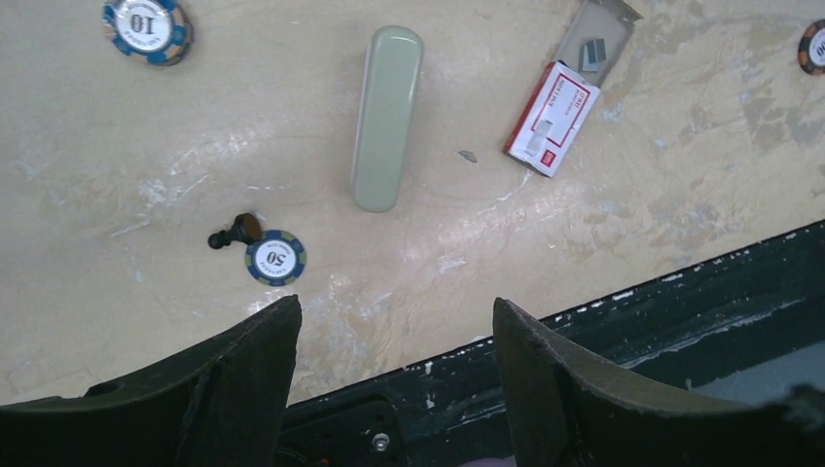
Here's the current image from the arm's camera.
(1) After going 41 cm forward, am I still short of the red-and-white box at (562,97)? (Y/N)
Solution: N
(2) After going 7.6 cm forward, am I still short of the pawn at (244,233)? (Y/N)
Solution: Y
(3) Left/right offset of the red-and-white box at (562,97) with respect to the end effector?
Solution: The TCP must translate sideways to align with the red-and-white box at (562,97), by 106 mm right.
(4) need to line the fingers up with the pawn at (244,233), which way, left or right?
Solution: Measured against the claw, the pawn at (244,233) lies left.
